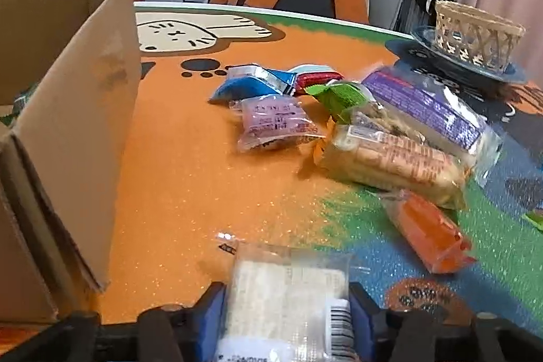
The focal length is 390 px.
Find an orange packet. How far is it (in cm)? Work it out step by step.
Pixel: (431, 234)
Edges: (407, 243), (445, 215)
Apparent size = sqrt((445 - 407)^2 + (243 - 215)^2) = 47 px
Physical size ≈ 2.5 cm
Depth = focal length * physical size / apparent size = 390 * 2.5 / 47 = 20.7 cm
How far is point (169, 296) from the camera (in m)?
0.167
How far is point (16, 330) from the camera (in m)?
0.134
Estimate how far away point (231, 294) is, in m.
0.133
